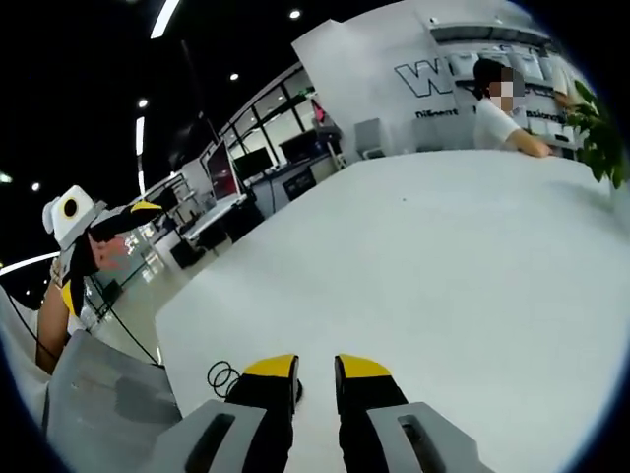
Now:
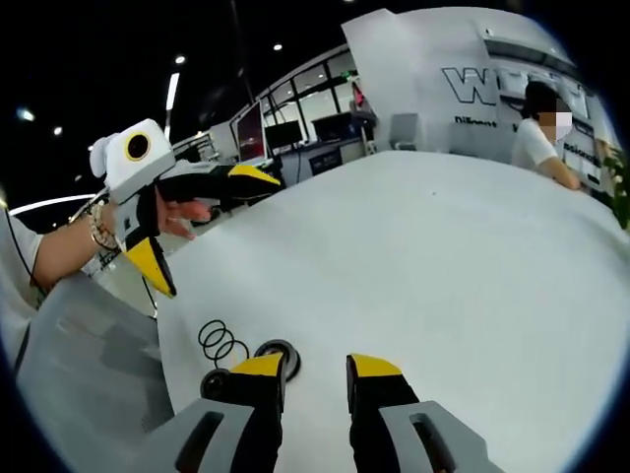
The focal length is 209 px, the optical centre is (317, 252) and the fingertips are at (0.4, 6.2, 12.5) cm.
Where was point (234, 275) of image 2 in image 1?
[230, 315]
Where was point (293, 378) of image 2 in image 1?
[297, 403]
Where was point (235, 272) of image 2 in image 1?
[230, 312]
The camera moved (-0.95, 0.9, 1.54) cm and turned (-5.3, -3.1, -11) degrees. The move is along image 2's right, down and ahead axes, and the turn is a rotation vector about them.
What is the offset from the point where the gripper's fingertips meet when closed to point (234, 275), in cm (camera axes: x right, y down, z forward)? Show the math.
Same point in image 1: (230, 315)
Lens distortion: small
Corrected for the turn = (230, 315) rotated by (5.3, 3.1, 11) degrees = (236, 278)
Shift in y = 278 - 275 = 3 px, too small to triangulate
Estimated depth ≈ 32.1 cm
Right of the camera ≈ -13.4 cm
Down from the camera ≈ 3.7 cm
From the fingertips = (right, down, depth) - fingertips = (-13.4, 3.7, 32.1) - (0.4, 6.2, 12.5) = (-13.8, -2.5, 19.6) cm
Between the fingers? no
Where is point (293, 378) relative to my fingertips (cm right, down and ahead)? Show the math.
Same point in image 1: (297, 403)
Lens distortion: too large to triangulate
Estimated depth ≈ 15.8 cm
Right of the camera ≈ -2.0 cm
Down from the camera ≈ 11.0 cm
From the fingertips = (right, down, depth) - fingertips = (-2.0, 11.0, 15.8) - (0.4, 6.2, 12.5) = (-2.4, 4.8, 3.3) cm
Between the fingers? no
